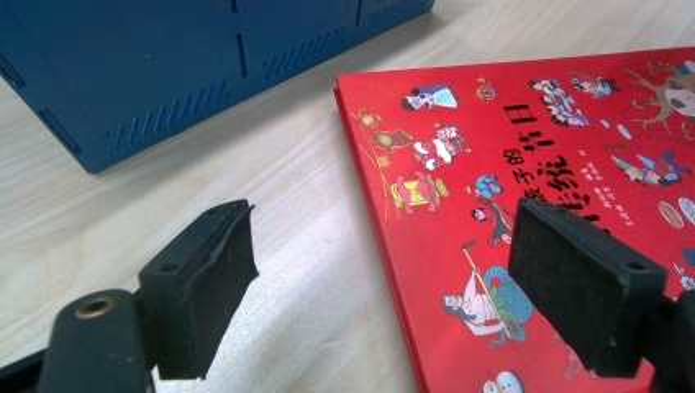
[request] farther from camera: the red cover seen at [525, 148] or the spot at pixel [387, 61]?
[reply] The spot at pixel [387, 61]
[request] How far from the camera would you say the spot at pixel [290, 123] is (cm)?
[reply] 19.5 cm
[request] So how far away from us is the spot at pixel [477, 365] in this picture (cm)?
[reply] 12.4 cm
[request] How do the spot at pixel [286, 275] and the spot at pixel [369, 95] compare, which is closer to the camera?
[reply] The spot at pixel [286, 275]
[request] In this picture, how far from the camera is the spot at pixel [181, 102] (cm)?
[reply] 16.9 cm
